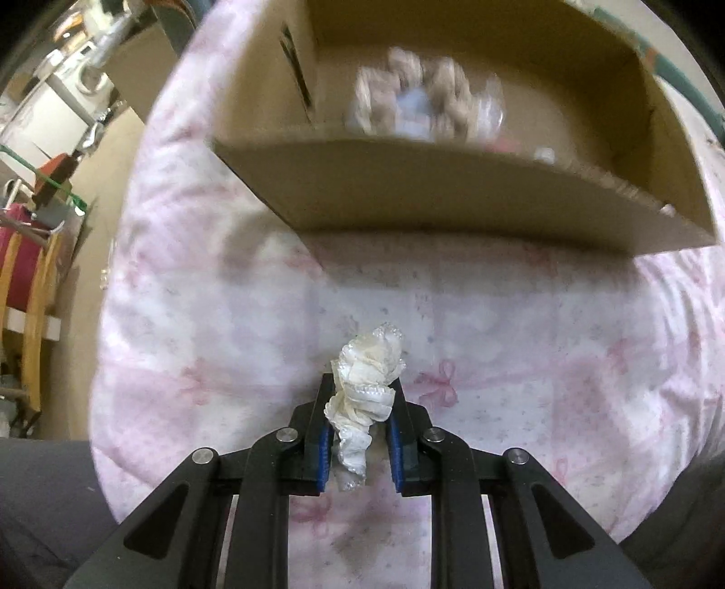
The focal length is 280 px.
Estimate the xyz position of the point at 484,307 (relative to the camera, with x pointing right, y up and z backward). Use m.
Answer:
(0.060, 0.001, -0.126)

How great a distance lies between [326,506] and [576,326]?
0.514ft

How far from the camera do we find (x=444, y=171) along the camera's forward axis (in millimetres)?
71

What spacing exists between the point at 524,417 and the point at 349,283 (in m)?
0.110

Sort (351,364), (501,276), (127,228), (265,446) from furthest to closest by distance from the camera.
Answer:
(127,228) → (501,276) → (351,364) → (265,446)

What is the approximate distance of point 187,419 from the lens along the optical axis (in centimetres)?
11.4

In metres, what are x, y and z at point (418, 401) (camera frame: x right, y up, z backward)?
(0.026, -0.041, -0.118)

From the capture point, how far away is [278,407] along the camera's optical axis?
11.5 cm

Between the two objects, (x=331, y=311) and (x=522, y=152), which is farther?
(x=331, y=311)

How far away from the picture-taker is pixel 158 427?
11.1cm

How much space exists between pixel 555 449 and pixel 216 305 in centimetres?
19.3

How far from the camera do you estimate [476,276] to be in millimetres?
129

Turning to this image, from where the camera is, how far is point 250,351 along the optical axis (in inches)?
4.76

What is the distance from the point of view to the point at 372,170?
0.245ft

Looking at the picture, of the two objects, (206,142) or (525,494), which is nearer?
(525,494)

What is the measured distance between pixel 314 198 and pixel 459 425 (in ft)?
0.376

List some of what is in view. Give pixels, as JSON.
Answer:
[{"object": "cream lace scrunchie", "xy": [367, 385]}]

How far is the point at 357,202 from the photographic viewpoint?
0.101 metres
